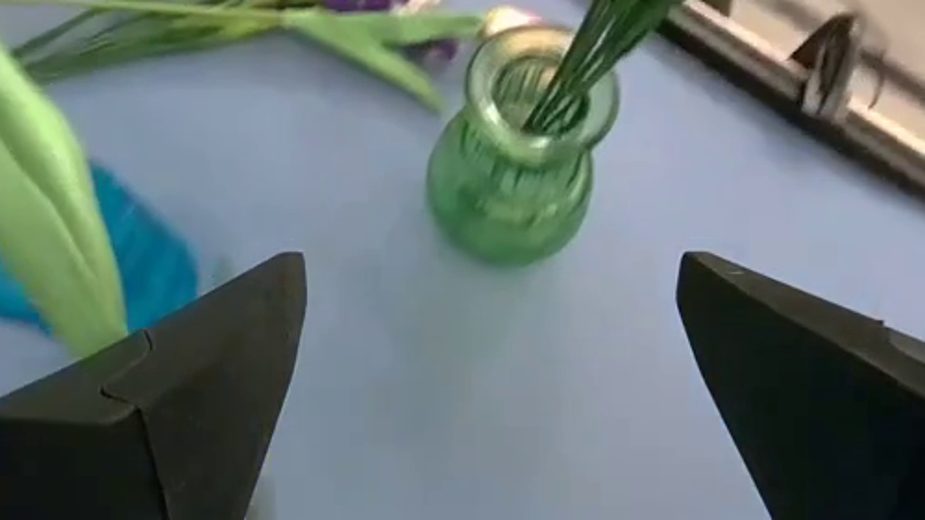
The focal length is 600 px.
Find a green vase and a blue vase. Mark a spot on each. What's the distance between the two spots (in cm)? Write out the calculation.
Green vase: at (509, 176), depth ≈ 22.3 cm
Blue vase: at (154, 260), depth ≈ 24.0 cm
Gap in the image plane ≈ 14.4 cm
Depth gap = 24.0 - 22.3 = 1.7 cm
Straight-line distance = √(gap in the image plane² + depth gap²) = √(14.4² + 1.7²) = 14.5 cm
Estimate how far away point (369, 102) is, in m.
0.34
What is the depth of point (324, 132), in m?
0.33
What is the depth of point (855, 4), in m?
1.54
